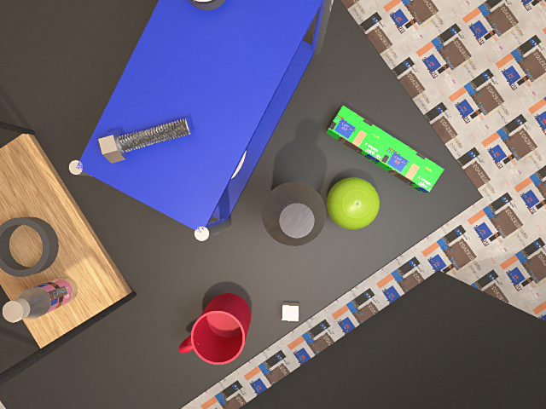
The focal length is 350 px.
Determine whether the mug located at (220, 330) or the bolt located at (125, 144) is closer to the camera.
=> The bolt
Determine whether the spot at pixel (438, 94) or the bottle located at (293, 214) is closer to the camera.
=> The bottle located at (293, 214)
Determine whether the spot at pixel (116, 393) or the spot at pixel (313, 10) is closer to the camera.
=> The spot at pixel (313, 10)
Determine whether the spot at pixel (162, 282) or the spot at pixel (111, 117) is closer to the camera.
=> The spot at pixel (111, 117)
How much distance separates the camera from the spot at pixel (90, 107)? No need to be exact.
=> 61 centimetres
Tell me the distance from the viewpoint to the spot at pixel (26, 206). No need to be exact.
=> 61 centimetres
